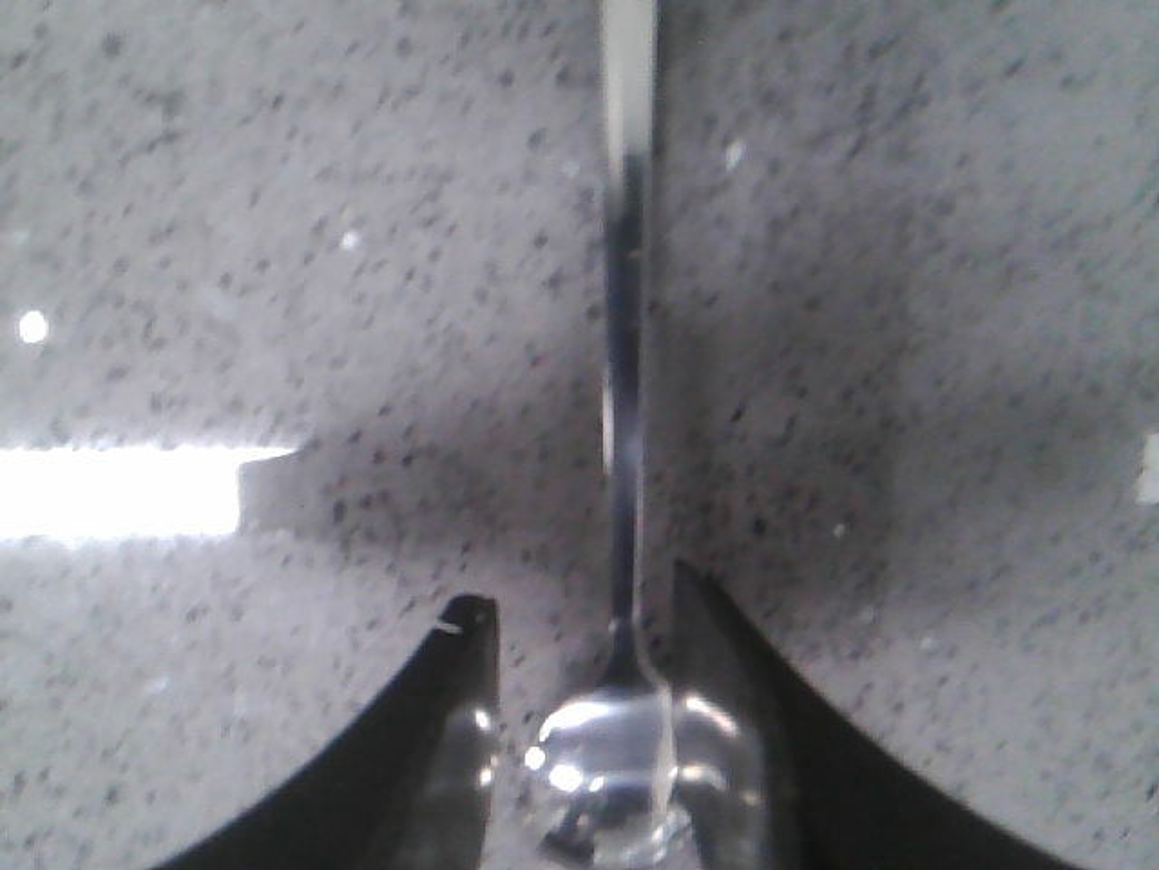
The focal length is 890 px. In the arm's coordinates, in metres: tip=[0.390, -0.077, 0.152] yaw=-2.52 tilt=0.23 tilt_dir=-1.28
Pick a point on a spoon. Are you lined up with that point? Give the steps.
Spoon: pixel (602, 760)
Where the gripper would land: (576, 563)
Offset right in the picture ≈ 0.004 m
Offset up in the picture ≈ -0.036 m
Picture right, in the arm's axes = (cos(yaw), sin(yaw)) = (cos(-2.52), sin(-2.52)) = (-0.813, -0.582)
Picture up, in the arm's axes = (-sin(yaw), cos(yaw)) = (0.582, -0.813)
Move = offset right × picture right + offset up × picture up = 0.004 × (-0.813, -0.582) + (-0.036) × (0.582, -0.813) = (-0.024, 0.027) m
Goal = tip + move = (0.390, -0.077) + (-0.024, 0.027) = (0.366, -0.050) m
Distance to move = √((-0.024)² + 0.027²) = 0.036 m
Lined up (within 0.02 m)? 0.036 ≥ 0.02, so no
